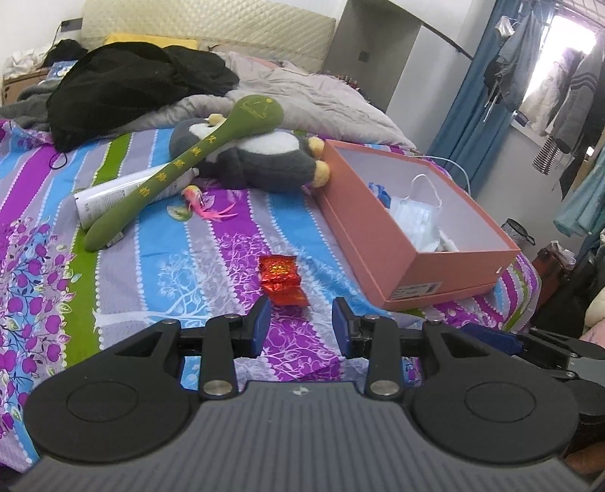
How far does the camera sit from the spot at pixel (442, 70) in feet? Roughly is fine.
6
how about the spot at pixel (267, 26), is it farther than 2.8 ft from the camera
Yes.
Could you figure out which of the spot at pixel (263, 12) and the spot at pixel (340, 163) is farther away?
spot at pixel (263, 12)
